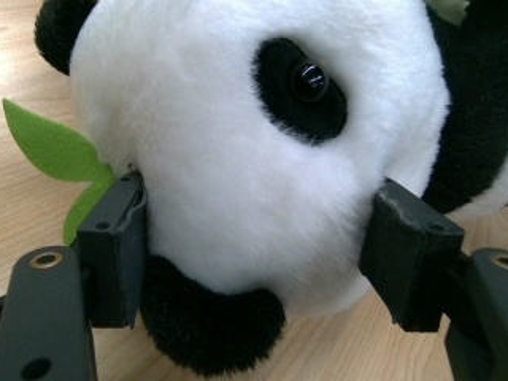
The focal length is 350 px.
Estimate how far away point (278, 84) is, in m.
0.073
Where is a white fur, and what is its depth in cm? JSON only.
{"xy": [259, 197], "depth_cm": 7.2}
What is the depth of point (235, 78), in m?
0.071
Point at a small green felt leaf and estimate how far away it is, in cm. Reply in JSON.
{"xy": [57, 150], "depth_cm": 10.7}
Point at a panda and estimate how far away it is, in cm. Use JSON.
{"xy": [270, 103], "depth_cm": 7.3}
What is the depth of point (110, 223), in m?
0.068
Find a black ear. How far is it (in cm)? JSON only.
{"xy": [62, 15], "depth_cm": 10.4}
